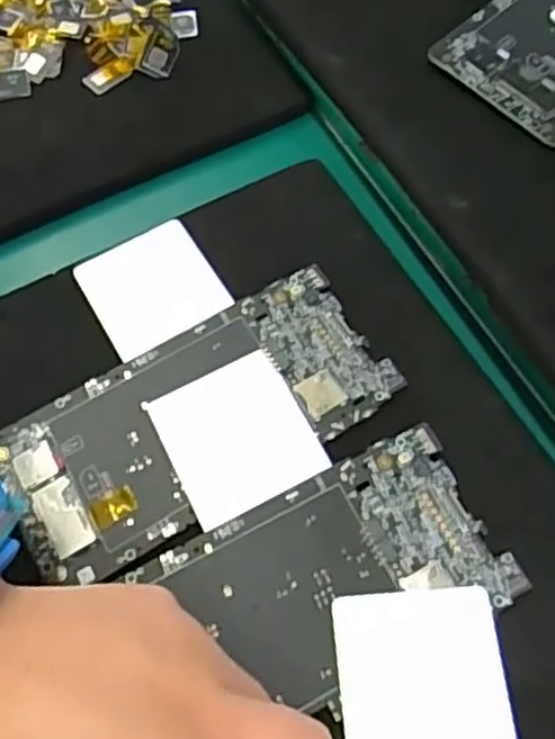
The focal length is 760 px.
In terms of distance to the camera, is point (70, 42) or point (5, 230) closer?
point (5, 230)

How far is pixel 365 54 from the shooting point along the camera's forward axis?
336 millimetres

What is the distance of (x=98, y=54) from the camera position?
40.0 cm

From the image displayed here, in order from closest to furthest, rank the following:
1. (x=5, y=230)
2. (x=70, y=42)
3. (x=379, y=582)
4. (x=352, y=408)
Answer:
(x=379, y=582)
(x=352, y=408)
(x=5, y=230)
(x=70, y=42)

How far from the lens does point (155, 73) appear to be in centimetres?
39.5

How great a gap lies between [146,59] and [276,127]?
8.1 cm

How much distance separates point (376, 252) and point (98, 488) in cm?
16.0

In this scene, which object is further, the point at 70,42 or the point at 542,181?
the point at 70,42

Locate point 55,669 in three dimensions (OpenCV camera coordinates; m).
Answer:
(-0.059, 0.079, 0.213)

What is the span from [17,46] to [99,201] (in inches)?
4.39

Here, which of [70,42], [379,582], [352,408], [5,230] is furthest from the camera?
[70,42]

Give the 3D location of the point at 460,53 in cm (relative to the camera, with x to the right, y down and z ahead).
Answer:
(7.9, -13.7, 31.7)

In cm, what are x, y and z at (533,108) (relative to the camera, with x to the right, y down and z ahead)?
(10.5, -10.7, 30.4)

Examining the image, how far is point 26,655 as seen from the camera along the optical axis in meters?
0.21

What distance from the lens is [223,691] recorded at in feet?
0.73

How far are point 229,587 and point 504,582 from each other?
3.84 inches

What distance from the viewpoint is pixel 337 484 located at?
0.969 ft

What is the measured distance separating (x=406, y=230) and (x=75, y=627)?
0.728ft

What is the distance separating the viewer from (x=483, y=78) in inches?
12.26

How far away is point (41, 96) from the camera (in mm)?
397

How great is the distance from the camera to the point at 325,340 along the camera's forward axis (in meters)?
0.32

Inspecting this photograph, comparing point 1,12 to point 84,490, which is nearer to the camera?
point 84,490

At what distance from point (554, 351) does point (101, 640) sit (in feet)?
0.58
